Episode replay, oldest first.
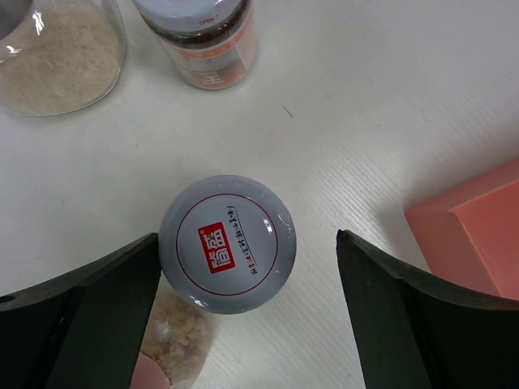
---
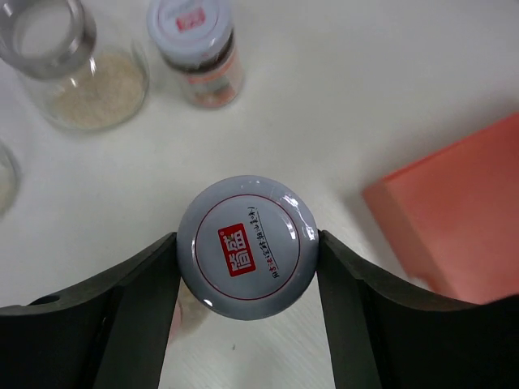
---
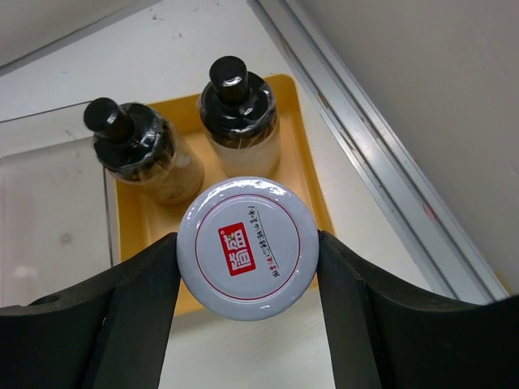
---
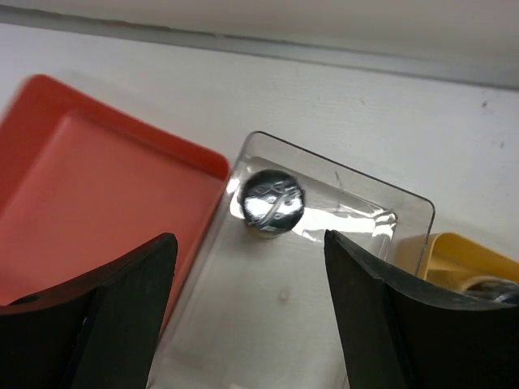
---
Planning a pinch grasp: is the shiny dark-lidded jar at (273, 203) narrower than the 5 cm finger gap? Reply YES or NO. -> YES.
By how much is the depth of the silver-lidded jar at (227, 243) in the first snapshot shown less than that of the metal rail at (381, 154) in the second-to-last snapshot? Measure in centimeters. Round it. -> 21 cm.
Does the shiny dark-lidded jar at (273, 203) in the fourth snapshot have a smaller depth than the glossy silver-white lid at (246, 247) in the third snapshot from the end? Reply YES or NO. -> NO.
